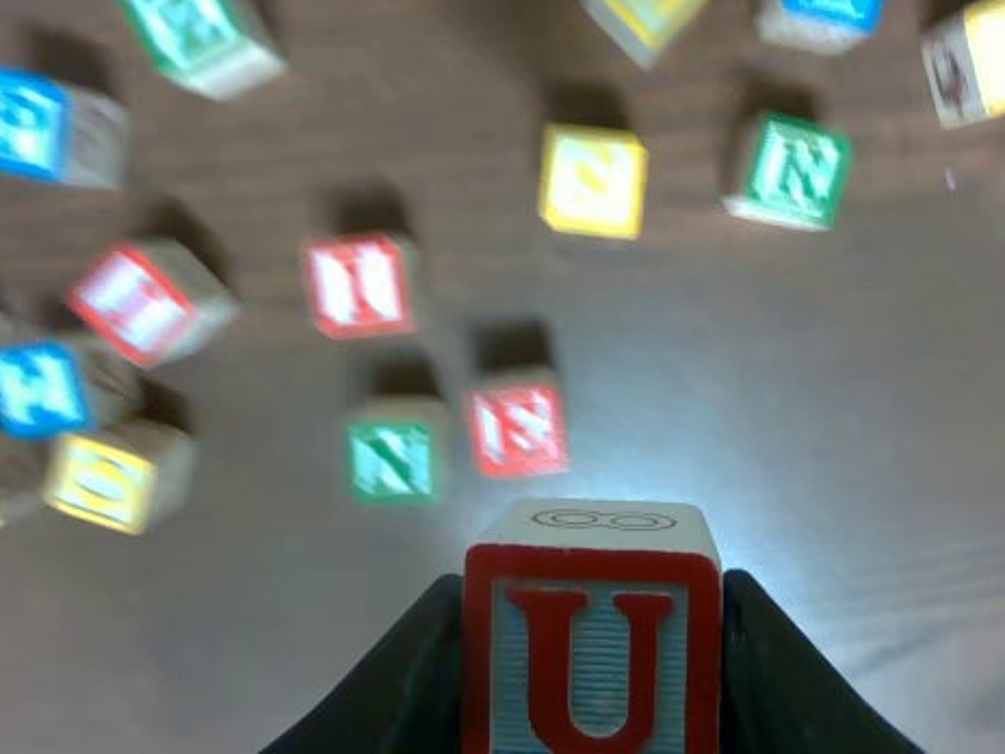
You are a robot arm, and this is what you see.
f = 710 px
1 centimetre of clearance, enough for the green cube seen at (798, 157)? (Y/N) N.
Width across the yellow cube seen at (596, 157), please. Reply in plain English. Roughly 3.4 centimetres.
What distance is the green cube seen at (798, 157) from the camera at? Reply in plain English. The camera is 22.8 centimetres from the green cube seen at (798, 157).
Say the depth of the yellow cube seen at (596, 157). Reply in plain English. Close to 22.7 centimetres.
